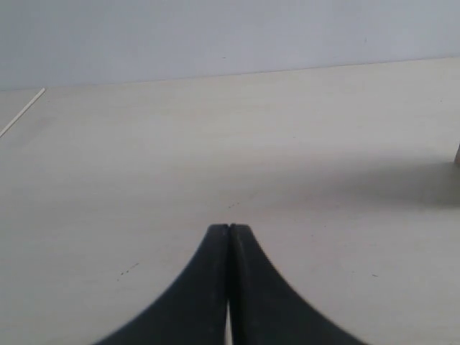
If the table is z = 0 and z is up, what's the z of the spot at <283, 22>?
Approx. 8.5cm.
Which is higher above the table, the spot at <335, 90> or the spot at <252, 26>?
The spot at <252, 26>.
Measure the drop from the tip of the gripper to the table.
Approx. 17.2cm.
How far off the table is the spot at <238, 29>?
Approx. 8.1cm.
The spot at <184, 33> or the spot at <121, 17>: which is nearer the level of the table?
The spot at <184, 33>.
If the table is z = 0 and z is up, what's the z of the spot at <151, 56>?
Approx. 4.7cm.
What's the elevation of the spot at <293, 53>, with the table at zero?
Approx. 2.9cm.
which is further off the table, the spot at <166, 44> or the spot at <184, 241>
The spot at <166, 44>.
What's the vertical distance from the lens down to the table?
Approx. 26.8cm.
